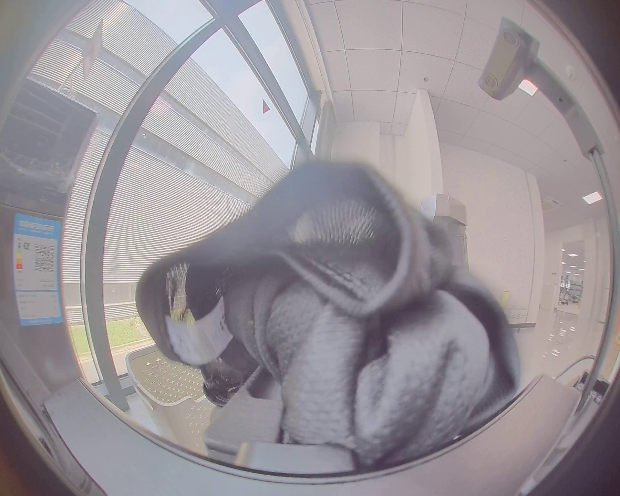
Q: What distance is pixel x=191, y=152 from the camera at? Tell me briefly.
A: Looking through the camera, pixel x=191, y=152 is about 64.0cm away.
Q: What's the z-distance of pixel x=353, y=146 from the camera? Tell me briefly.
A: Along the camera's viewing axis, pixel x=353, y=146 is 186.4cm out.
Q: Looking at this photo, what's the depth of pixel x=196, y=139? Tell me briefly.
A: The scene depth at pixel x=196, y=139 is 64.4cm.
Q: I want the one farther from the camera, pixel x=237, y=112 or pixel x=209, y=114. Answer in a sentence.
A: Between pixel x=209, y=114 and pixel x=237, y=112, the one that lies farther from the camera is pixel x=237, y=112.
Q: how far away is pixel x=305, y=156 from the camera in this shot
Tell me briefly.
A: The distance between the lens and pixel x=305, y=156 is 166.9cm.
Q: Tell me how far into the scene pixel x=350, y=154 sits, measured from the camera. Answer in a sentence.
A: Seen from the camera, pixel x=350, y=154 lies at a depth of 187.8cm.
